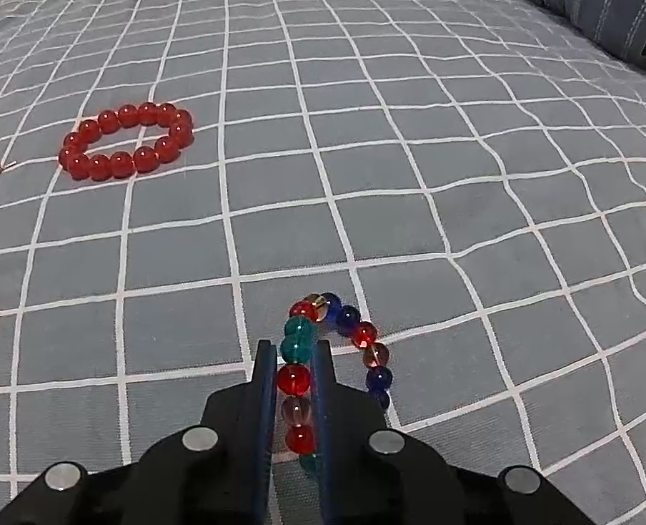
<question>How far is the spot at pixel (208, 249) from the spot at pixel (26, 435)? (in millimetres) Format: JSON</question>
<answer>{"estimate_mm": 114}</answer>
<question>How far is the spot at pixel (124, 300) from the spot at pixel (346, 246)? (in millimetres) Format: JSON</question>
<answer>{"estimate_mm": 100}</answer>
<question>How far is the spot at pixel (12, 445) from the spot at pixel (520, 384)? (in millimetres) Format: JSON</question>
<answer>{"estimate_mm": 205}</answer>
<question>Range to the spot at pixel (124, 300)? (in millimetres) Format: JSON</question>
<answer>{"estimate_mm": 172}</answer>
